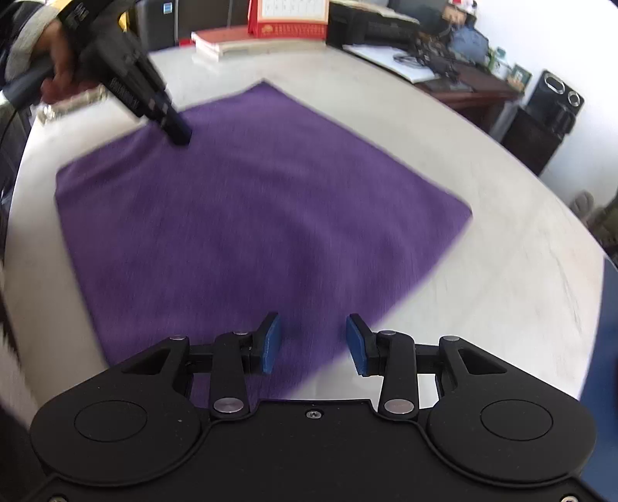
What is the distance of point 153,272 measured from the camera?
0.177 m

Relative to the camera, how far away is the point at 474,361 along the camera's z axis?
0.238ft

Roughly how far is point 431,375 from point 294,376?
84 millimetres

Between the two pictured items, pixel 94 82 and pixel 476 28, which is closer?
pixel 94 82

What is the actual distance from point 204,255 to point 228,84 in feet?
1.083

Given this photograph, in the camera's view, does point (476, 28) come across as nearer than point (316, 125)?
No

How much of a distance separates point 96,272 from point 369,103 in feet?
1.376

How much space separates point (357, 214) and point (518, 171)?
0.347 m

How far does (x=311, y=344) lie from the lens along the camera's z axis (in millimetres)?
163

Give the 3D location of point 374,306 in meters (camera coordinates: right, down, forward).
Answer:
(0.040, 0.036, 0.185)

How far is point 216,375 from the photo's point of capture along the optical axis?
0.067m

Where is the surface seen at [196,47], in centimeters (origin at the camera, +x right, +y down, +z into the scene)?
(-27.8, -48.5, 51.8)

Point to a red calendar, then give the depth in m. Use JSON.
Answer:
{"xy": [287, 19], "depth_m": 0.477}

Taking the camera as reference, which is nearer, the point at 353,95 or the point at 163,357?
the point at 163,357

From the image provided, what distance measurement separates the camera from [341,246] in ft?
0.691

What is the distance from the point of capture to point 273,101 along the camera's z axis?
348 millimetres

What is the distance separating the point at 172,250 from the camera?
189 mm

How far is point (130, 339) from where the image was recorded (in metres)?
0.147
